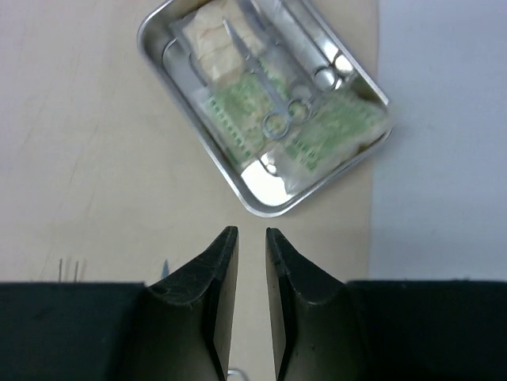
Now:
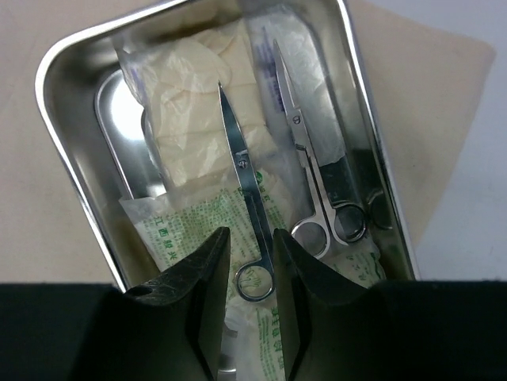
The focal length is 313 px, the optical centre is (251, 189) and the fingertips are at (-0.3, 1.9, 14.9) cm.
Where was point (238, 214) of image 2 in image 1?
[254, 86]
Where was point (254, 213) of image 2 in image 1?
[262, 84]
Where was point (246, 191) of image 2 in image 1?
[254, 73]
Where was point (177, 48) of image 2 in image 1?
[199, 11]
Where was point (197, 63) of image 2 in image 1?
[210, 14]
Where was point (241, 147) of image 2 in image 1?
[244, 48]
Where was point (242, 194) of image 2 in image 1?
[253, 75]
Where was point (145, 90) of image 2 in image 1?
[187, 36]
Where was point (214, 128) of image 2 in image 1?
[227, 44]
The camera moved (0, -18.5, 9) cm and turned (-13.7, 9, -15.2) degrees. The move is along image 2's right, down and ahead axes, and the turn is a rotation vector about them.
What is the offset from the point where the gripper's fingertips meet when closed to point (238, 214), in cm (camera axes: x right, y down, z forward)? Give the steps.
Match in image 1: (254, 86)
Lens distortion: small
Corrected for the turn = (254, 86) rotated by (13.7, -9, 15.2) degrees = (243, -8)
Shift in y = -8 - 214 = -222 px
Pixels from centre = -8 - 189 = -197 px
Depth = (focal length * move down - pixels from centre * move ahead) / shift = (313 * (-18.5) - (-197) * 9) / (-222) = (-5790.5 - (-1773)) / (-222) = -4017.5 / (-222) = 18.1 cm
Right of the camera = (x - centre x) * depth / focal length = (238 - 251) * 18.1 / 313 = -0.8 cm
Down from the camera = (y - centre y) * depth / focal length = (214 - 189) * 18.1 / 313 = 1.4 cm
Offset = (right, down, depth) - fingertips = (-0.8, 1.4, 18.1) - (-0.3, 1.9, 14.9) = (-0.5, -0.5, 3.2) cm
Would the fingertips close on that exact spot? no
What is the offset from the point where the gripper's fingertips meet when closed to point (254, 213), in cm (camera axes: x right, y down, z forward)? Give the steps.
Match in image 1: (262, 84)
Lens distortion: small
Corrected for the turn = (262, 84) rotated by (13.7, -9, 15.2) degrees = (253, -7)
Shift in y = -7 - 213 = -220 px
Pixels from centre = -7 - 189 = -196 px
Depth = (focal length * move down - pixels from centre * move ahead) / shift = (313 * (-18.5) - (-196) * 9) / (-220) = (-5790.5 - (-1764)) / (-220) = -4026.5 / (-220) = 18.3 cm
Right of the camera = (x - centre x) * depth / focal length = (254 - 251) * 18.3 / 313 = 0.2 cm
Down from the camera = (y - centre y) * depth / focal length = (213 - 189) * 18.3 / 313 = 1.4 cm
Offset = (right, down, depth) - fingertips = (0.2, 1.4, 18.3) - (-0.3, 1.9, 14.9) = (0.5, -0.5, 3.4) cm
Would the fingertips close on that exact spot? no
